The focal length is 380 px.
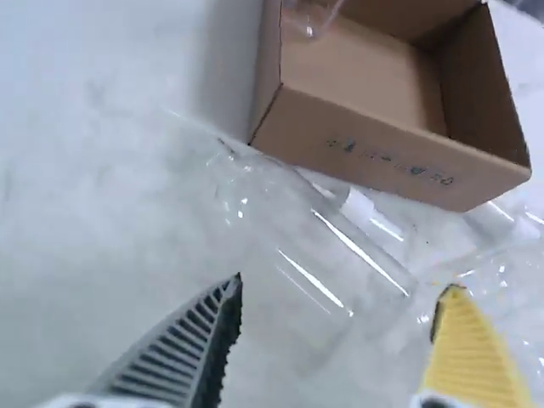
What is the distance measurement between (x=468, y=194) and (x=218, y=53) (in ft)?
0.57

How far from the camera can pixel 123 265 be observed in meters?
0.16

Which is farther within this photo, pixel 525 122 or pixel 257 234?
pixel 525 122

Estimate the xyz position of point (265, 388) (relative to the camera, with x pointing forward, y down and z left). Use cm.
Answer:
(16.2, 7.7, 0.3)

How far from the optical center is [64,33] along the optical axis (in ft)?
0.66

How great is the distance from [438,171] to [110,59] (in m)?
0.19

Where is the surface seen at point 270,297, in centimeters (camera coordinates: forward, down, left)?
(18.0, 4.3, 0.1)

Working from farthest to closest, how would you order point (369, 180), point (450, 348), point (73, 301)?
point (369, 180) > point (73, 301) > point (450, 348)

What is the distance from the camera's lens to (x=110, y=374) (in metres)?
0.08

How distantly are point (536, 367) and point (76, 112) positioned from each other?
0.29 meters

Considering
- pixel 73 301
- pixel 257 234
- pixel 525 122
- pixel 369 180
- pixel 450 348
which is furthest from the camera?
pixel 525 122

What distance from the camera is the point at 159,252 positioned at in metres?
0.17

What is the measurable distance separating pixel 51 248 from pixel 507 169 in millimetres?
226

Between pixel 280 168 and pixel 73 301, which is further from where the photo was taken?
pixel 280 168

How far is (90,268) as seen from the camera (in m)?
0.16

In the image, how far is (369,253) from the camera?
0.21m

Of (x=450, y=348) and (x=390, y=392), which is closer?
(x=450, y=348)

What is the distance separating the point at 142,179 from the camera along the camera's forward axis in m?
0.18

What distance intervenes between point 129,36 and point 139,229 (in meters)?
0.11

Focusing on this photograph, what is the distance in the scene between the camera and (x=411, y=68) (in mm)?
291

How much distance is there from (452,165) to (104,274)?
18.2 centimetres

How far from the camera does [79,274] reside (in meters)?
0.16

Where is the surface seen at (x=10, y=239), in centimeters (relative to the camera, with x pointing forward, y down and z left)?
(15.3, 1.4, 10.4)
